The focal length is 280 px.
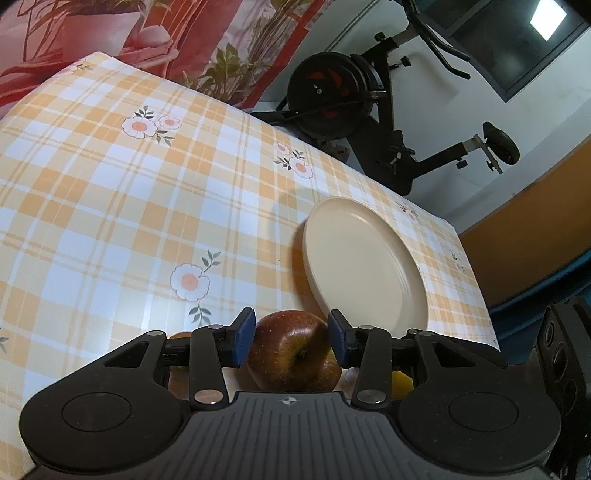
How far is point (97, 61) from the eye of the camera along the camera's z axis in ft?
0.808

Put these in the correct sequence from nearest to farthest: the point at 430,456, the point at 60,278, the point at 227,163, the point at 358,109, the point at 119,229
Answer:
the point at 430,456 < the point at 60,278 < the point at 119,229 < the point at 227,163 < the point at 358,109

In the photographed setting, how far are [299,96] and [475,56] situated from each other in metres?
1.065

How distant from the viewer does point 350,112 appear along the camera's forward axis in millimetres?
1187

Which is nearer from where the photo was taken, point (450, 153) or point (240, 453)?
point (240, 453)

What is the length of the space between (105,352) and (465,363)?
7.31 inches

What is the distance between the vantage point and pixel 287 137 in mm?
394

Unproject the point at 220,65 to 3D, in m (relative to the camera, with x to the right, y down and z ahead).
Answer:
(-0.180, -0.483, 0.588)

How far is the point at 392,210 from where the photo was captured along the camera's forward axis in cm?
46.4

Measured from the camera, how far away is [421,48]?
1053mm

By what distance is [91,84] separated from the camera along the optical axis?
223 mm

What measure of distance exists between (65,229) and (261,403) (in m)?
0.190

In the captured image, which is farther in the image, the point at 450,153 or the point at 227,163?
the point at 450,153

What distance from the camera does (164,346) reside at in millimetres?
89

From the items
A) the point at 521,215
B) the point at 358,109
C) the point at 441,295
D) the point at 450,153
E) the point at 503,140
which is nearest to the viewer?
the point at 441,295

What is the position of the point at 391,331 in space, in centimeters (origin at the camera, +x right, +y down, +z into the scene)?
(11.6, 9.3, 29.1)

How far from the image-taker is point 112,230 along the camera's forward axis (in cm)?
17.6

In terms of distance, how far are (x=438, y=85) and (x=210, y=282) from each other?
1514 mm

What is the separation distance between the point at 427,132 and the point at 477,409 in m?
1.535

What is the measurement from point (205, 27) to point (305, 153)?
0.389 metres

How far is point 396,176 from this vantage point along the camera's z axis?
1.225 metres

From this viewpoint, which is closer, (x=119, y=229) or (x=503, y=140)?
(x=119, y=229)

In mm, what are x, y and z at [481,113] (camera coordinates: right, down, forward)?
(976, -696, 1027)
